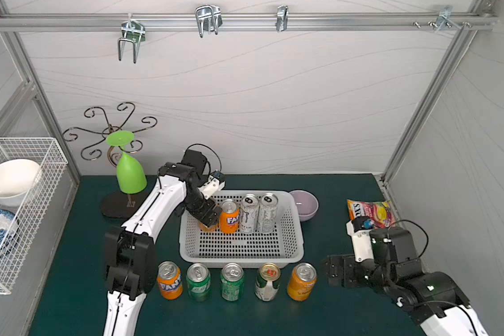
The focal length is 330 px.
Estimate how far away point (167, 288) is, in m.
0.869
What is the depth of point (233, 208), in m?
1.001
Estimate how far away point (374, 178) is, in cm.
126.4
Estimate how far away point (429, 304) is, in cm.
49.2
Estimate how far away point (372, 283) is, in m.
0.622
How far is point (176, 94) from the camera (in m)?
1.009
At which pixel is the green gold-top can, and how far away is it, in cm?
(267, 287), 86.4 cm
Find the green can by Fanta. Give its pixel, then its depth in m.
(232, 273), 0.863 m
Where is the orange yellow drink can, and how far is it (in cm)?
(303, 277), 87.9 cm
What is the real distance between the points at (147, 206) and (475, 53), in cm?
95.0
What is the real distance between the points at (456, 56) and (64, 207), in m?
1.319
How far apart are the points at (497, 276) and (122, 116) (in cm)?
106.5
